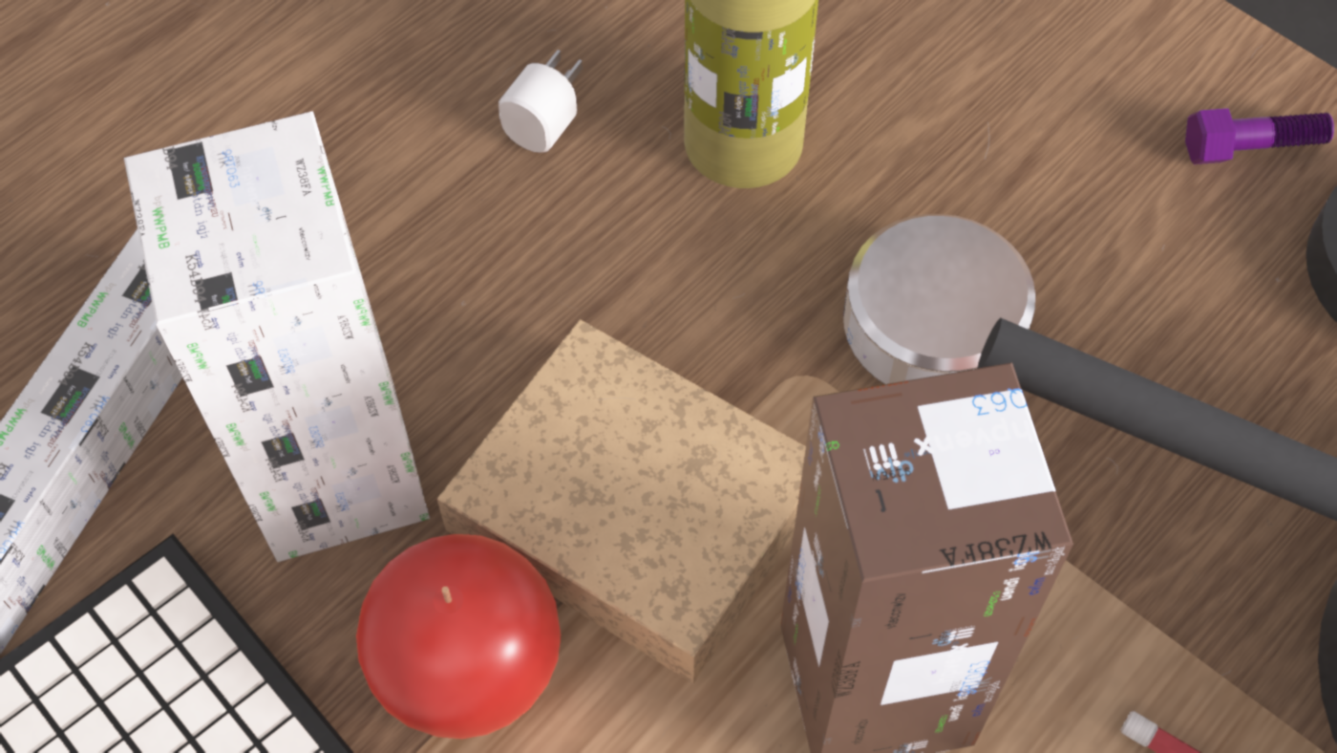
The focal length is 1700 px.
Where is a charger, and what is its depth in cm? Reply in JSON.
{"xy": [540, 105], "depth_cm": 82.2}
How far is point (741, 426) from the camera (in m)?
0.736
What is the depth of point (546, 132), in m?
0.830
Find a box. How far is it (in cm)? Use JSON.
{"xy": [917, 560], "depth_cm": 52.0}
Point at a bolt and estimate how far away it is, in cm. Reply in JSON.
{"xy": [1251, 133], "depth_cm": 83.2}
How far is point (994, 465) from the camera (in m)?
0.536
